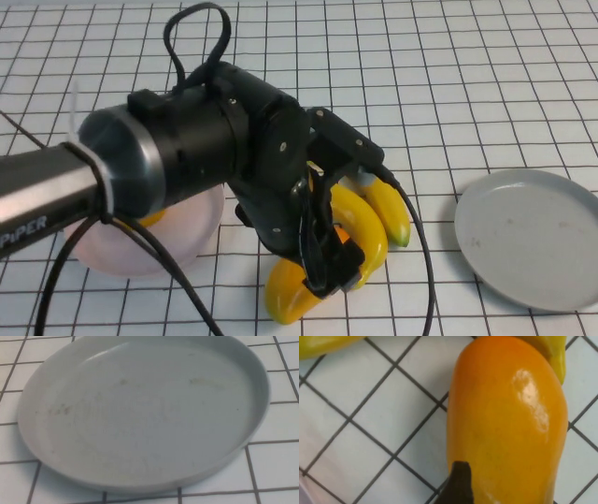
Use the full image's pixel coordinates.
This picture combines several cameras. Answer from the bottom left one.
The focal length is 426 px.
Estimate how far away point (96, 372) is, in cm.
37.1
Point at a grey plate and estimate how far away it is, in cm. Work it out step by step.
Location: (144, 404)
Opposite edges: (17, 419), (269, 396)
Size in the image = sqrt((269 - 17)**2 + (419 - 396)**2) = 253 px
Physical size ~ 18.5 cm
Depth = focal length * physical size / size in the image = 426 * 18.5 / 253 = 31.2 cm
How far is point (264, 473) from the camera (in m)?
0.28
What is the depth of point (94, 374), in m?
0.37
